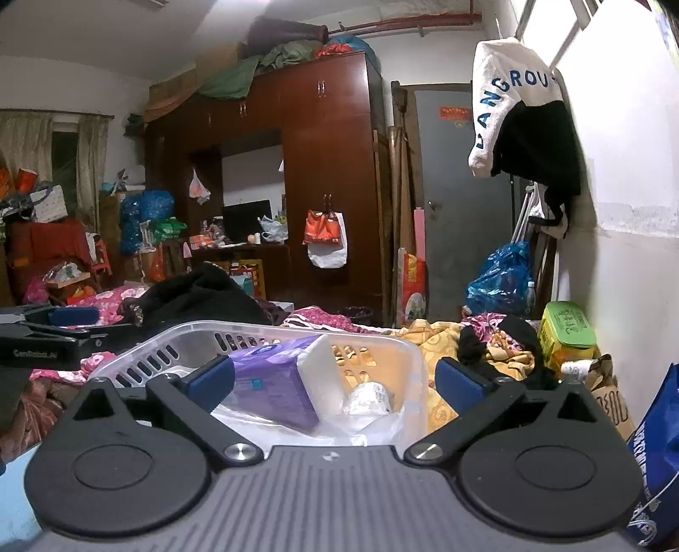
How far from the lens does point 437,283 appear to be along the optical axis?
8.397 ft

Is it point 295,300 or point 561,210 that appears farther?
point 295,300

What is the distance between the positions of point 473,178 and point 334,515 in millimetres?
2658

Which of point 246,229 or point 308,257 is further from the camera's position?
point 246,229

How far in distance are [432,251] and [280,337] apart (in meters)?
2.37

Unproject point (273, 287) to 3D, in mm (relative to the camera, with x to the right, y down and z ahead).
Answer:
(-565, 24, 2797)

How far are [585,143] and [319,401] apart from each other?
1225 millimetres

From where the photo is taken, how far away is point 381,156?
2.35 m

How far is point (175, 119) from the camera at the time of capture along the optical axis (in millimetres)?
2756

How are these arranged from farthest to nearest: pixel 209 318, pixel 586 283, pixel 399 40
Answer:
pixel 399 40
pixel 209 318
pixel 586 283

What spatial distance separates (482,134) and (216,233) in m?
2.73

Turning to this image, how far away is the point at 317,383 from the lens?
256 mm

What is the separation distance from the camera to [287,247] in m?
2.66

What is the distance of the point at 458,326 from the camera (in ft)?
3.69

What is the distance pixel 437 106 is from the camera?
2231 mm

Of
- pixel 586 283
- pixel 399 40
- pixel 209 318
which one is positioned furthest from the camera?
pixel 399 40

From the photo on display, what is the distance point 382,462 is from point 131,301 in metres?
1.68

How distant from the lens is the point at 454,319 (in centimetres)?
255.1

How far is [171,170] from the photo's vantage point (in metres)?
2.92

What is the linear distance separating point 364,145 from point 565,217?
1.61m

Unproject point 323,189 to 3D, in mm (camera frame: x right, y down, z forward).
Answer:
(-103, -753, 2426)

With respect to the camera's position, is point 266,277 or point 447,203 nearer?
point 447,203

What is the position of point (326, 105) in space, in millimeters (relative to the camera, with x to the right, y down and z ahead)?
(-80, -1425, 2242)
